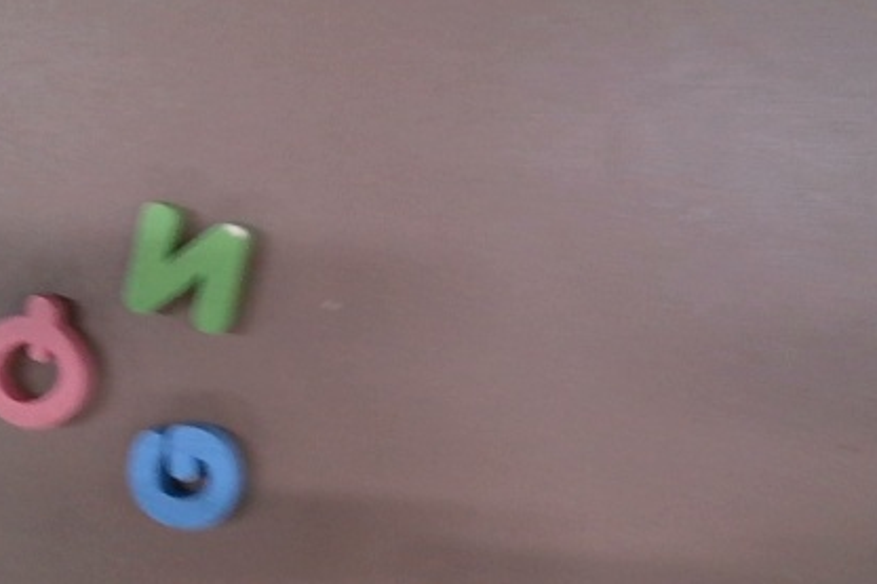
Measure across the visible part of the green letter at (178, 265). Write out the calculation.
Physical size: about 3.1 cm
Edges: (133, 253), (242, 284)
Size in the image = sqrt((242 - 133)^2 + (284 - 253)^2) = 113 px
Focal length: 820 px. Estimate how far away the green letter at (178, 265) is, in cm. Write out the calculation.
Depth = focal length * physical size / size in the image = 820 * 3.1 / 113 = 22.5 cm
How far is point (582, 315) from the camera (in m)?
0.23
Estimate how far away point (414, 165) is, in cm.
22.5
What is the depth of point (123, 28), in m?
0.22
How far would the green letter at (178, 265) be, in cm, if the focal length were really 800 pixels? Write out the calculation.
Depth = focal length * physical size / size in the image = 800 * 3.1 / 113 = 21.9 cm
